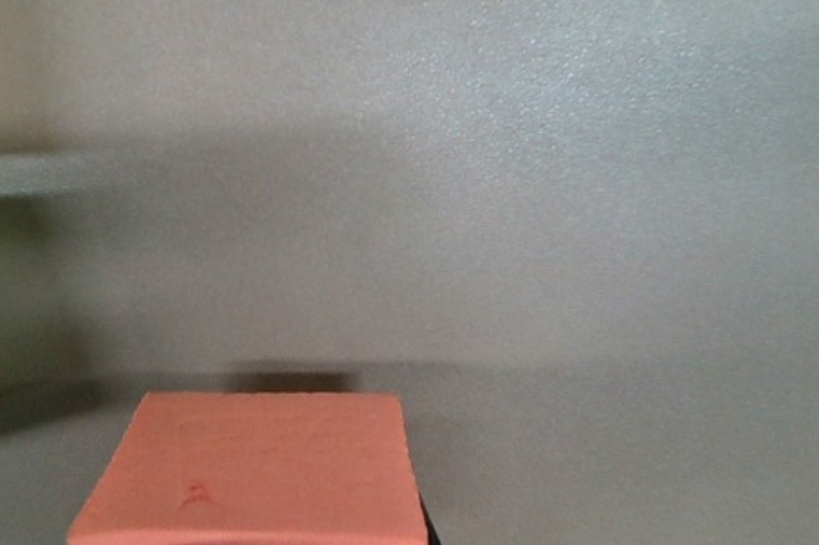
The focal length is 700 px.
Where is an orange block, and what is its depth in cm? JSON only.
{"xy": [248, 538], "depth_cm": 11.7}
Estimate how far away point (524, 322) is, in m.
0.191
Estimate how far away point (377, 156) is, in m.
0.184
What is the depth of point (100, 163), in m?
0.186
